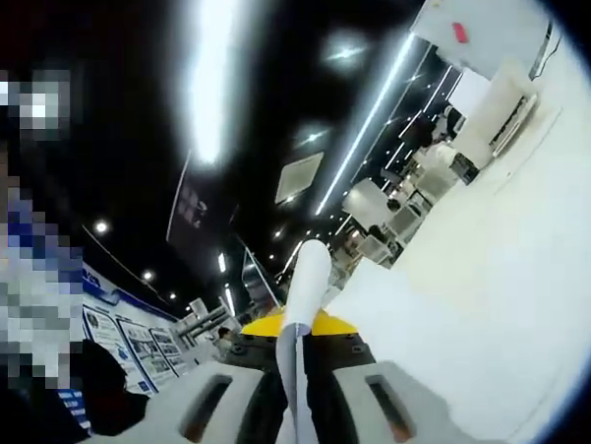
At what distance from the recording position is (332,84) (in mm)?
2500

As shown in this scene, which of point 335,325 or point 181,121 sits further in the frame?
point 181,121

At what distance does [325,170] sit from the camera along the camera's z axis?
4.131 m

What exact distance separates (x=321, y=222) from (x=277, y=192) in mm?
2365

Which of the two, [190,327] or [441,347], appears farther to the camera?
[190,327]

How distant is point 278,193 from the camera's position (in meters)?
3.479

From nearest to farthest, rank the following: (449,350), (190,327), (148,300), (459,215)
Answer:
(449,350) < (459,215) < (148,300) < (190,327)

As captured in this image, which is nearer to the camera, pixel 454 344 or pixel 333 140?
pixel 454 344

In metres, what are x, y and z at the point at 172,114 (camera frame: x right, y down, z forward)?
(-1.234, -1.069, 1.601)

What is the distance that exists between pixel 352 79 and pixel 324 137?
3.722 ft

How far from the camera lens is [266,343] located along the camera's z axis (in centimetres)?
7.8

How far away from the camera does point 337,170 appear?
172.65 inches

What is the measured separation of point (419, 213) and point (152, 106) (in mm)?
3418

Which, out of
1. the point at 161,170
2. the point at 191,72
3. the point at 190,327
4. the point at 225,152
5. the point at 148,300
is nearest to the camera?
the point at 191,72

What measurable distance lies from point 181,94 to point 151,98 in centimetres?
30.5

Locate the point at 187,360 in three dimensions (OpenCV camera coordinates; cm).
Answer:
(-209.8, 268.4, 293.3)

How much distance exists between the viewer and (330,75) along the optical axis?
2361 millimetres

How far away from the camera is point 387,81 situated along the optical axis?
2899 mm

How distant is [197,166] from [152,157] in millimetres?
1633

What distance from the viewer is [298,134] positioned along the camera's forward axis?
2921 millimetres

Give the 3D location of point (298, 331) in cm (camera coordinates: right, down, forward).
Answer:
(0.1, 4.7, 8.0)

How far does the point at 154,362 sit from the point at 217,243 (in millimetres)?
2519

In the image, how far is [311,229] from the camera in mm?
5492
